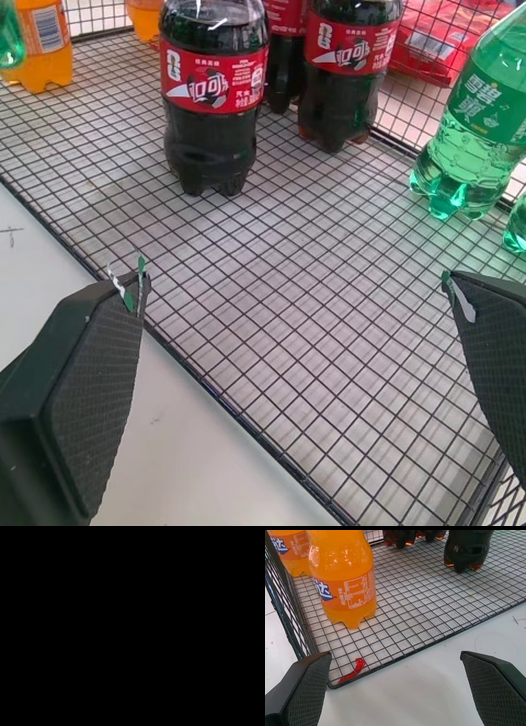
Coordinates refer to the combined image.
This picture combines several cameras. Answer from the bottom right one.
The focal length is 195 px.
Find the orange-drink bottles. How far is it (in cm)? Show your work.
Location: (342, 575)
Edges: (313, 578), (373, 566)
Size in pixels = sqrt((373 - 313)^2 + (578 - 566)^2) = 61 px
True size: about 5.7 cm
Depth = focal length * true size / size in pixels = 195 * 5.7 / 61 = 18.2 cm
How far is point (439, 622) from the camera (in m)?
0.219
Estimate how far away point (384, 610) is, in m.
0.241
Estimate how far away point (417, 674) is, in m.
0.177
